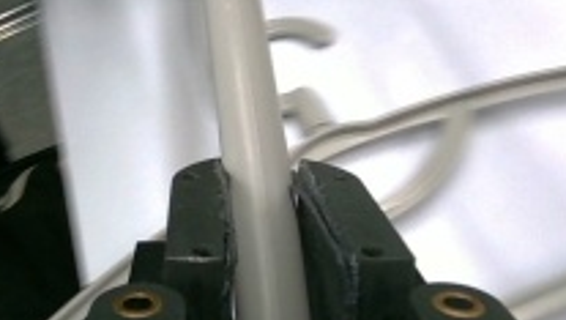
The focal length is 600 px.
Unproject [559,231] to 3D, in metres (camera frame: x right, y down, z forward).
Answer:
(0.102, 0.027, 0.235)

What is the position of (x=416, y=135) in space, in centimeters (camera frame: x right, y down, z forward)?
(5.7, -1.0, 26.7)

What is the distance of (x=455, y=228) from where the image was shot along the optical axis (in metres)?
0.242

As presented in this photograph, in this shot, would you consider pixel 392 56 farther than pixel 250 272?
Yes

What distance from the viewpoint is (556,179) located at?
24.7 cm

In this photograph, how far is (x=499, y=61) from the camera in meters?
0.282

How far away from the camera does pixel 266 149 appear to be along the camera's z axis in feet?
0.415

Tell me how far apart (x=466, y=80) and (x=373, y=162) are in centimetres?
5.9

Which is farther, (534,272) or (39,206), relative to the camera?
(39,206)

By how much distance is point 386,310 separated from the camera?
7.9cm

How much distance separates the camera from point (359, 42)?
11.86 inches

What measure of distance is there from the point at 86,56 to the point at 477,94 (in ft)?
0.672

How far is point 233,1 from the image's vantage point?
151 mm

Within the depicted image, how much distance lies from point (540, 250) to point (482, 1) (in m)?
0.131

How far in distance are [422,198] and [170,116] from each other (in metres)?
0.126

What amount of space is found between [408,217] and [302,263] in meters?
0.147

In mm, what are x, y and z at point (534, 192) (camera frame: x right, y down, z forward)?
(97, 13, 245)

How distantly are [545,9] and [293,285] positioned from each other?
0.244 m

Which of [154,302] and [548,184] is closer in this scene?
[154,302]

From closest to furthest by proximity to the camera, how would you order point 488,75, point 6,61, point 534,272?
point 534,272, point 488,75, point 6,61

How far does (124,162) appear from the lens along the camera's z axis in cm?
28.2

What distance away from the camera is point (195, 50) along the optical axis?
316 millimetres

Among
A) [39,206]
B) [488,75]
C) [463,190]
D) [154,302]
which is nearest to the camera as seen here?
[154,302]
